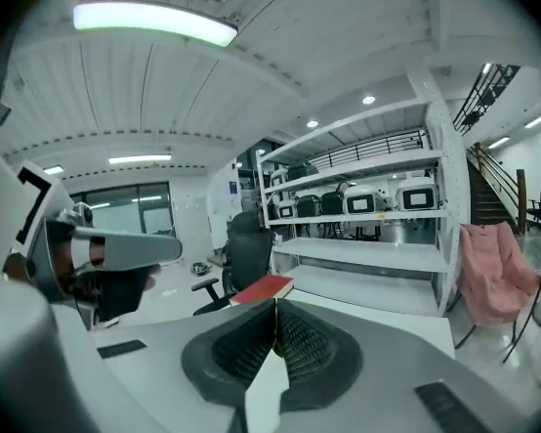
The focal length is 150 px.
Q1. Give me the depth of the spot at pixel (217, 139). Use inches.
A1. The spot at pixel (217, 139) sits about 116.0 inches away.

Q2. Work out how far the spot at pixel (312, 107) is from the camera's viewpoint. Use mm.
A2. Approximately 1966 millimetres.

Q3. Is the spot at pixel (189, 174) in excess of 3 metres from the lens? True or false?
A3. true

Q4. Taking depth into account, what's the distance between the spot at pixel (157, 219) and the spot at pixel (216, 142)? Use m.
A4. roughly 2.936 metres

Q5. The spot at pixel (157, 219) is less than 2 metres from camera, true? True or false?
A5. false

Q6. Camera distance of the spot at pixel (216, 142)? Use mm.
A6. 2932 millimetres, roughly.

